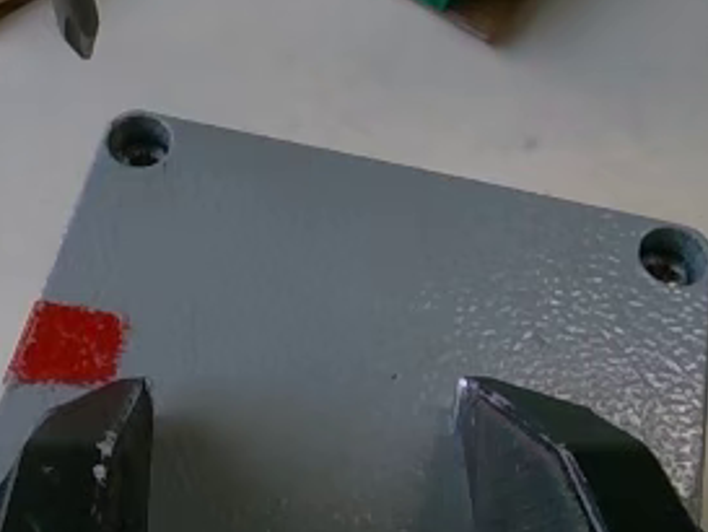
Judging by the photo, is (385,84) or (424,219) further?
(385,84)

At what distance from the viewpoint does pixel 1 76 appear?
0.624 ft

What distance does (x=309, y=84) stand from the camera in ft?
0.650

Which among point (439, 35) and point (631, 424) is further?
point (439, 35)

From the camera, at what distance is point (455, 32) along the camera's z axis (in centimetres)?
20.9

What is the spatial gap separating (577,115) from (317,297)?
0.107 m

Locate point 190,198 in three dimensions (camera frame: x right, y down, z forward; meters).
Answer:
(-0.018, -0.007, 0.114)

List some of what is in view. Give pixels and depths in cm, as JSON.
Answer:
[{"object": "grey lid", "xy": [372, 382], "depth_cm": 10.5}, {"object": "small red square", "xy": [66, 341], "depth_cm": 10.3}]

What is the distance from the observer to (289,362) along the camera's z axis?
0.105 meters

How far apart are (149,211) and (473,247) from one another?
0.117 ft

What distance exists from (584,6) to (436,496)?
14.3 cm

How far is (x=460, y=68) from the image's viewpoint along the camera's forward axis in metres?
0.204

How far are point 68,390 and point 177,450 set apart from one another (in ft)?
0.042

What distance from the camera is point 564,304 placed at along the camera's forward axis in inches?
4.42

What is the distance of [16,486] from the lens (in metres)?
0.069

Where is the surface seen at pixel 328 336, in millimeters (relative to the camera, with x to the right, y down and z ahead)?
(-3, 7, 107)

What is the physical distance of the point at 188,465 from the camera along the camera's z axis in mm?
98

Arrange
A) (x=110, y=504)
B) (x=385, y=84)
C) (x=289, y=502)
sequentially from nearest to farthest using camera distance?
(x=110, y=504) → (x=289, y=502) → (x=385, y=84)
